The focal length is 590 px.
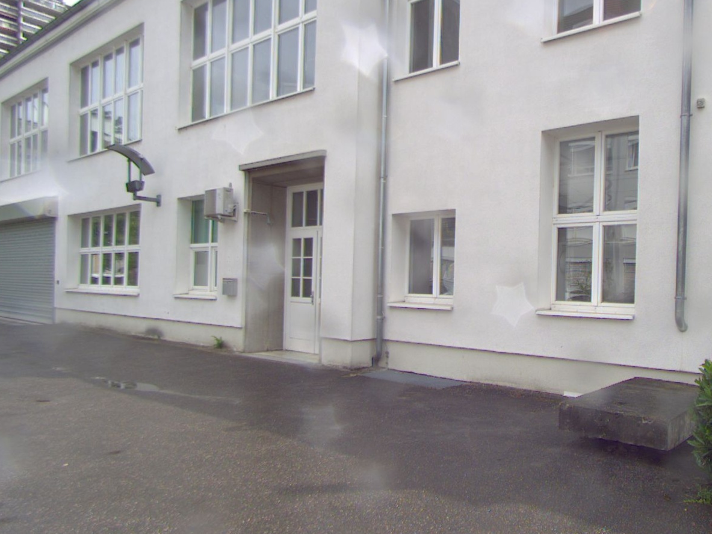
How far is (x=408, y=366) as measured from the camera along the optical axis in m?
9.59

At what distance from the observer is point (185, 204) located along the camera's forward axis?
14252 millimetres

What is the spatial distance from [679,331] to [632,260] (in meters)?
0.99

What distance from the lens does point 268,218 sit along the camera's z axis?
39.9 feet

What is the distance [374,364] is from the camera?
9.84 metres

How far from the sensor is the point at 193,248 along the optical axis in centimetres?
1419

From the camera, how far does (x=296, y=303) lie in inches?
479

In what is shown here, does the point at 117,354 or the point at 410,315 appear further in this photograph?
the point at 117,354

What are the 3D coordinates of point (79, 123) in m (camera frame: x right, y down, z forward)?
(-8.12, -4.09, 19.15)

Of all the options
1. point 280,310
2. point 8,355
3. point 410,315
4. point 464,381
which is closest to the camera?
point 464,381

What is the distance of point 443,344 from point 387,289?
1.43m

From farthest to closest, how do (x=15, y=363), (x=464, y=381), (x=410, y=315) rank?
(x=15, y=363)
(x=410, y=315)
(x=464, y=381)

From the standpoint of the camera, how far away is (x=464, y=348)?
8747 mm

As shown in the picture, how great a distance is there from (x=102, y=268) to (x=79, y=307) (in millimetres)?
1251

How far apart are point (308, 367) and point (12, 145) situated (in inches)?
735

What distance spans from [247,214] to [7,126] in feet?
53.5

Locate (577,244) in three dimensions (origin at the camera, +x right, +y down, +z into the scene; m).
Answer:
(3.44, -0.35, 8.84)

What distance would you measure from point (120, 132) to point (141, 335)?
552cm

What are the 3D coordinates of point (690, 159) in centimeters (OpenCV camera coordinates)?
(384, -120, 640)

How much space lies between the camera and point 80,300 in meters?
17.8

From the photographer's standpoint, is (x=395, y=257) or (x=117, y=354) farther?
(x=117, y=354)

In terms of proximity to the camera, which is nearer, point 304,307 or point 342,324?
point 342,324

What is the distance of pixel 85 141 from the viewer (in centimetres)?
1844
